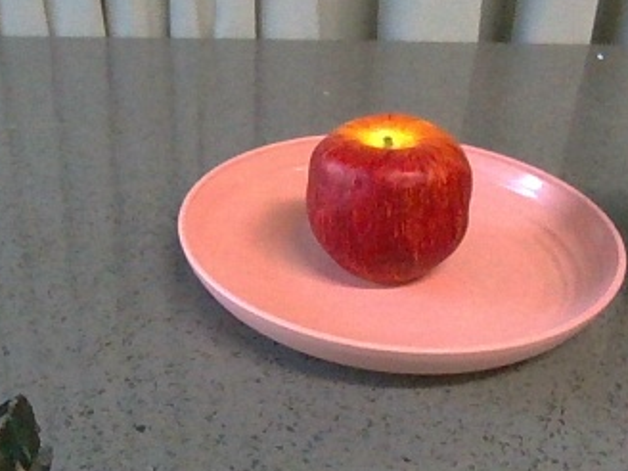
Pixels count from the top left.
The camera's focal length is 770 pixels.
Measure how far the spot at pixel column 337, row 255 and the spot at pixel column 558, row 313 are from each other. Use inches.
3.7 in
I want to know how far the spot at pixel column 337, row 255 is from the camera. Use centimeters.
32.8 cm
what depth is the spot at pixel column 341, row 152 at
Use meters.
0.316 m
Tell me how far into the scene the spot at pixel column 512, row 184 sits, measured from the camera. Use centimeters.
40.4 cm
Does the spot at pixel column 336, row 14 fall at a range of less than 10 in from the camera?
no
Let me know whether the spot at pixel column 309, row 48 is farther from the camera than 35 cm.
yes
